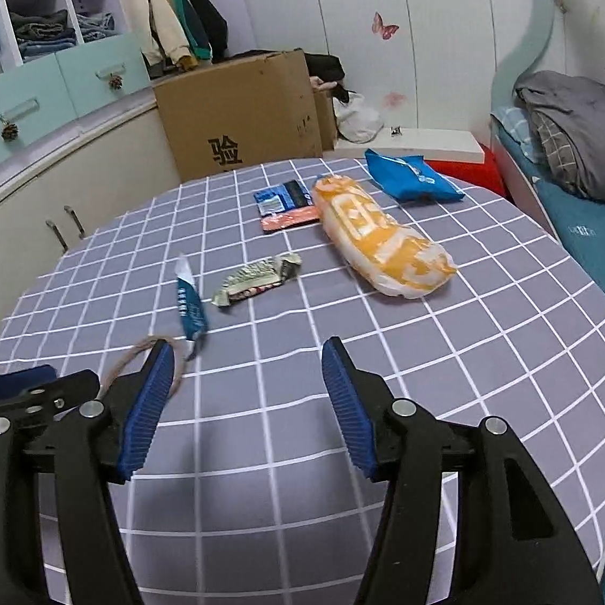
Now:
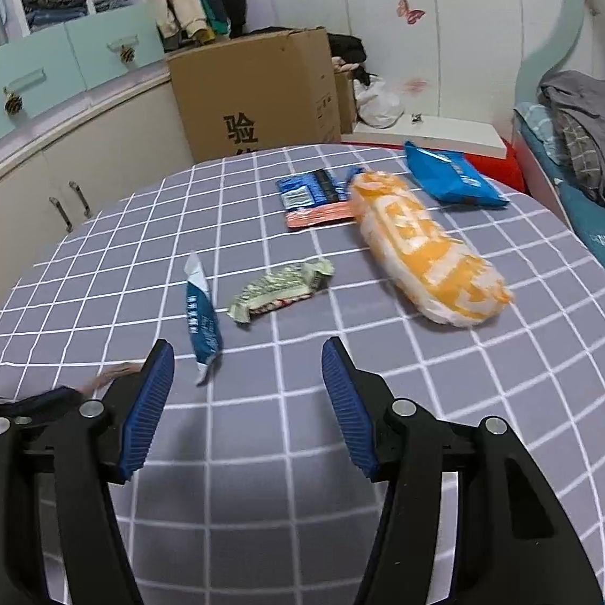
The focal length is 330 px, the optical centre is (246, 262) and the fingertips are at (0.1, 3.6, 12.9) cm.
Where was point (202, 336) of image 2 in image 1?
[190, 319]
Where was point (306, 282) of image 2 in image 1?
[277, 272]
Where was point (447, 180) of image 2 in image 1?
[404, 180]
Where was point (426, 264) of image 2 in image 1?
[375, 246]
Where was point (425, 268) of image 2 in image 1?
[374, 250]
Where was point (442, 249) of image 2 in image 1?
[389, 233]
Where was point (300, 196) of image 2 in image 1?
[274, 204]
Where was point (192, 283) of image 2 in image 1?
[181, 279]
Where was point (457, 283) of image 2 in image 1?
[402, 259]
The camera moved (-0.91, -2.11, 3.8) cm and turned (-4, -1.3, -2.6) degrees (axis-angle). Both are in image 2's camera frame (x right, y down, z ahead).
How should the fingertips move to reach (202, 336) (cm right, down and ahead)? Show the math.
Match in image 1: (190, 319)
Lens distortion: small
With the camera's turn undone = (190, 319) rotated by (4, 1.3, 2.6) degrees = (196, 293)
Shift in y = 293 - 336 = -43 px
Pixels from centre = 293 - 262 = 31 px
Depth = (focal length · move down - pixels from centre · move ahead) / shift = (330 · (-2.11) - 31 · 3.8) / (-43) = (-696.3 - 117.8) / (-43) = -814.1 / (-43) = 18.9 cm
Right of the camera = (x - centre x) · depth / focal length = (202 - 246) · 18.9 / 330 = -2.5 cm
Down from the camera = (y - centre y) · depth / focal length = (336 - 262) · 18.9 / 330 = 4.2 cm
From the fingertips = (right, down, depth) - fingertips = (-2.5, 4.2, 18.9) - (0.1, 3.6, 12.9) = (-2.6, 0.6, 6.0) cm
Between the fingers? no
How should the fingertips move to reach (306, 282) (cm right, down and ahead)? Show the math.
Match in image 1: (277, 272)
Lens distortion: small
With the camera's turn undone = (277, 272) rotated by (4, 1.3, 2.6) degrees = (285, 251)
Shift in y = 251 - 282 = -31 px
Pixels from centre = 251 - 262 = -11 px
Depth = (focal length · move down - pixels from centre · move ahead) / shift = (330 · (-2.11) - (-11) · 3.8) / (-31) = (-696.3 - (-41.8)) / (-31) = -654.5 / (-31) = 21.1 cm
Right of the camera = (x - centre x) · depth / focal length = (306 - 246) · 21.1 / 330 = 3.8 cm
Down from the camera = (y - centre y) · depth / focal length = (282 - 262) · 21.1 / 330 = 1.3 cm
From the fingertips = (right, down, depth) - fingertips = (3.8, 1.3, 21.1) - (0.1, 3.6, 12.9) = (3.7, -2.3, 8.2) cm
Between the fingers? no
